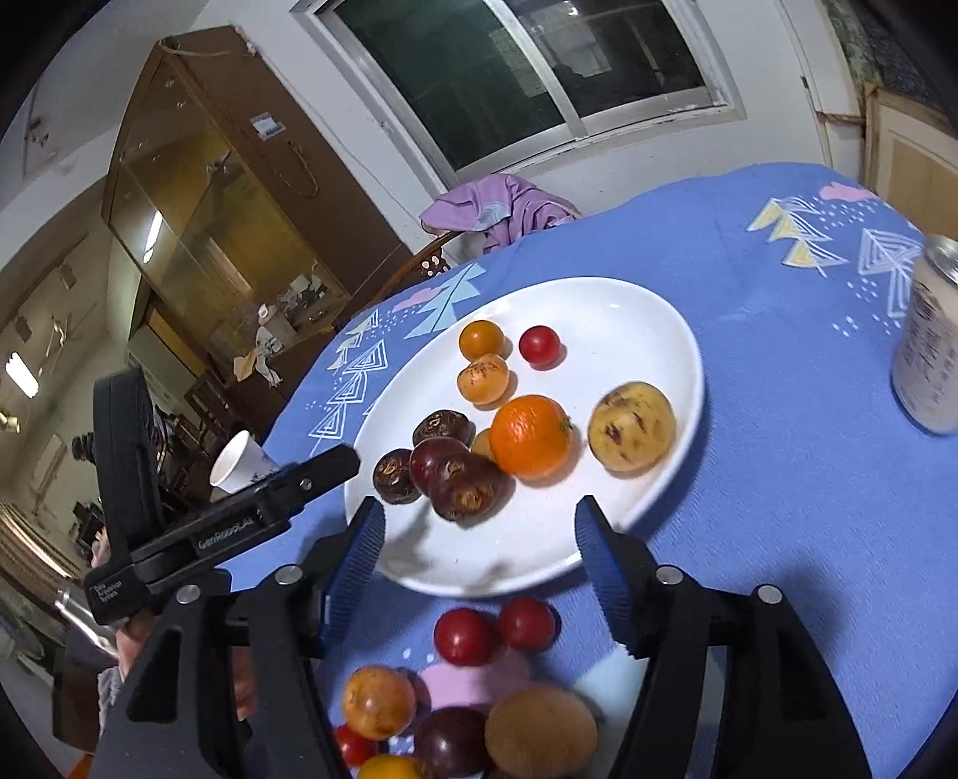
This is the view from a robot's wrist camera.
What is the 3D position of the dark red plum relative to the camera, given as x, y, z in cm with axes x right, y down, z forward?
(-2.7, 2.9, 21.0)
